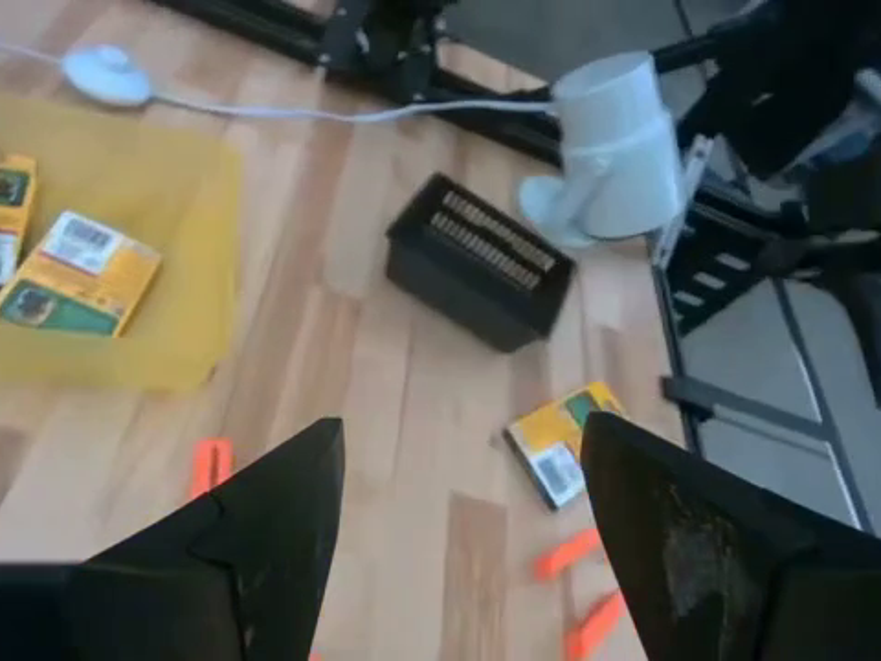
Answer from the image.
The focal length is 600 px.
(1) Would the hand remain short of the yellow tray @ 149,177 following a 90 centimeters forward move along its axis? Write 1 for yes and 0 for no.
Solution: 0
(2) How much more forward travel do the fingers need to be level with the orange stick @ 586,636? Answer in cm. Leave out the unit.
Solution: 20.6
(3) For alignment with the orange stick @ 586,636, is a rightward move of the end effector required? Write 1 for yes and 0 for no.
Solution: 1
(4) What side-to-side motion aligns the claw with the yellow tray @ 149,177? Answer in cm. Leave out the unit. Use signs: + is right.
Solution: -22.0
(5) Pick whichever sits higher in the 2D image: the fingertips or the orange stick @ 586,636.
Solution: the fingertips
